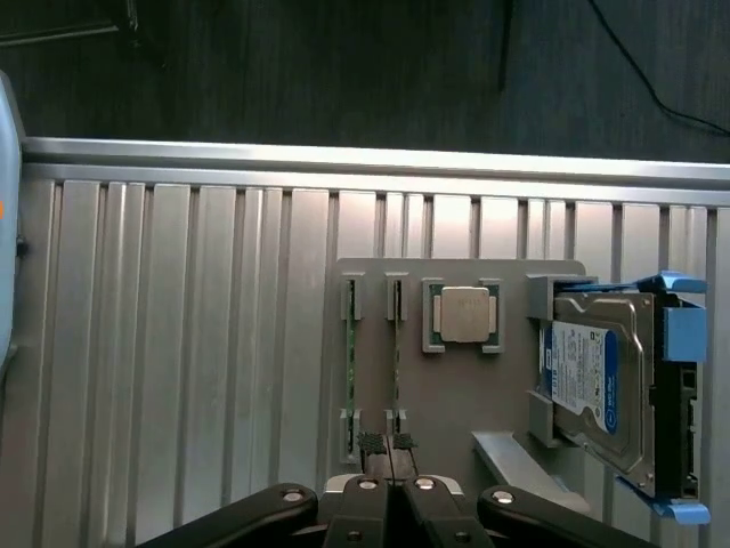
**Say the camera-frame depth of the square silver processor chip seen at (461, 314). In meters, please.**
0.355 m

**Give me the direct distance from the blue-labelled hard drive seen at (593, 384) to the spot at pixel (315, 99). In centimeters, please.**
114.6 cm

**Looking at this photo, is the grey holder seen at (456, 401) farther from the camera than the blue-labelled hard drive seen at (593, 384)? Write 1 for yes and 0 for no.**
1

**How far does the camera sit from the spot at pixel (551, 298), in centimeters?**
33.1 cm

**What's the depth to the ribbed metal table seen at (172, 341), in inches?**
14.8 in

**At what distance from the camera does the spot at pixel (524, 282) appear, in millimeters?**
369 mm

